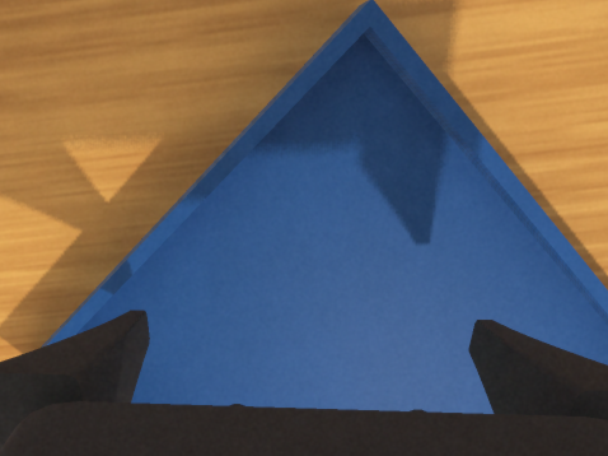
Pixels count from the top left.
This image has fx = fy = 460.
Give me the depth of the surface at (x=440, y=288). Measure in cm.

It's roughly 16.7 cm from the lens.

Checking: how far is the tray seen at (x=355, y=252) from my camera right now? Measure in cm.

The camera is 15.9 cm from the tray seen at (x=355, y=252).

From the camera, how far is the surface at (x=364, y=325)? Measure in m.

0.169 m from the camera.

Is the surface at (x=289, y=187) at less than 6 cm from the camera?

no

